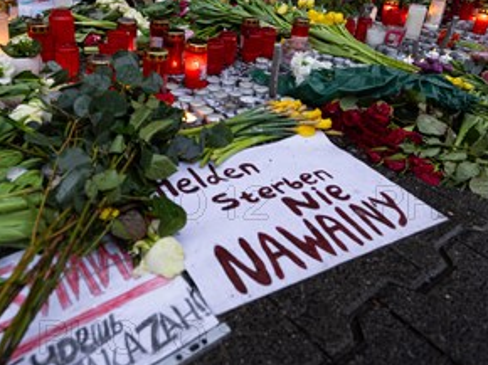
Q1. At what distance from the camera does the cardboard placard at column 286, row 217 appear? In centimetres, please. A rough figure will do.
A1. ~58 cm

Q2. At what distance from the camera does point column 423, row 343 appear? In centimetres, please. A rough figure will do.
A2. ~46 cm

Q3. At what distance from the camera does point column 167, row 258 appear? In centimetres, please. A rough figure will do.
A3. ~48 cm

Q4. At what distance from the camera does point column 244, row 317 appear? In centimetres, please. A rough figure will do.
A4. ~47 cm

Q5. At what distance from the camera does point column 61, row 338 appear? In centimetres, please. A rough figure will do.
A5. ~43 cm

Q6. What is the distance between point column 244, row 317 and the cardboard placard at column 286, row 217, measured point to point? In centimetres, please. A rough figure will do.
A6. ~14 cm

